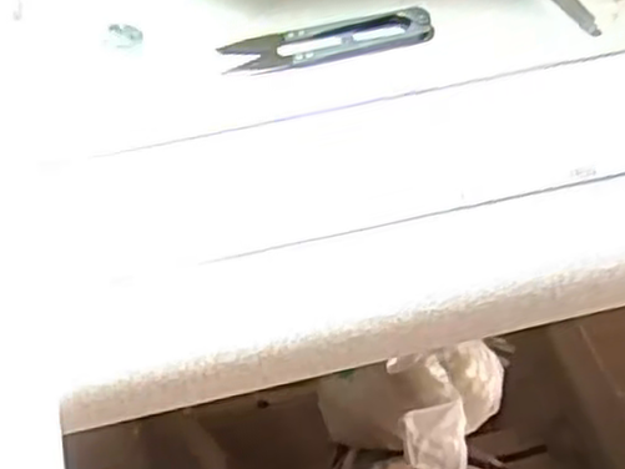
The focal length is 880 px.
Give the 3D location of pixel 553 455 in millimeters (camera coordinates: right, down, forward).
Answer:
(261, 242, 978)

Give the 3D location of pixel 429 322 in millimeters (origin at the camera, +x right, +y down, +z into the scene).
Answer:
(46, 35, 351)

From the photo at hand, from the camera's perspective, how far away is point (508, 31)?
42.1 cm

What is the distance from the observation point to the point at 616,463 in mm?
896

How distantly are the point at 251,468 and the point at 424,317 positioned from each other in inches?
24.80

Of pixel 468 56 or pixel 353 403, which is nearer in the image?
pixel 468 56

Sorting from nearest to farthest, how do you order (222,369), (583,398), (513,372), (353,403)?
(222,369)
(353,403)
(583,398)
(513,372)

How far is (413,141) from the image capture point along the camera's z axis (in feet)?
1.267

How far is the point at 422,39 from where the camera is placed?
1.363 ft

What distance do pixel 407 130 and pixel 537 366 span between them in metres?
0.673

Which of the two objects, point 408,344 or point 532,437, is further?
point 532,437

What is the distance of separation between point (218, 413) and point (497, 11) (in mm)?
617

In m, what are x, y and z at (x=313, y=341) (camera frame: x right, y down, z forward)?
(0.000, 0.041, 0.343)

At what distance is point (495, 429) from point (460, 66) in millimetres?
723

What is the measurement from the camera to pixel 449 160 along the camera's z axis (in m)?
0.380

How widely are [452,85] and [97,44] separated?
165 mm

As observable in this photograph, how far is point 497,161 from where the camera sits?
0.379m

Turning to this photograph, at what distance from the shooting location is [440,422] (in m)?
0.507

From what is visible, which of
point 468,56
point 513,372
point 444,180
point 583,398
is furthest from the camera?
point 513,372

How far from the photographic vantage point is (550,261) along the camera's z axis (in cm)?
36.3

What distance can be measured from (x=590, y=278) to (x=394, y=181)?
0.287 ft

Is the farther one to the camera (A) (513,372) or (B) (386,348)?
(A) (513,372)

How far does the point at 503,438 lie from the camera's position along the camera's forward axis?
1044 millimetres
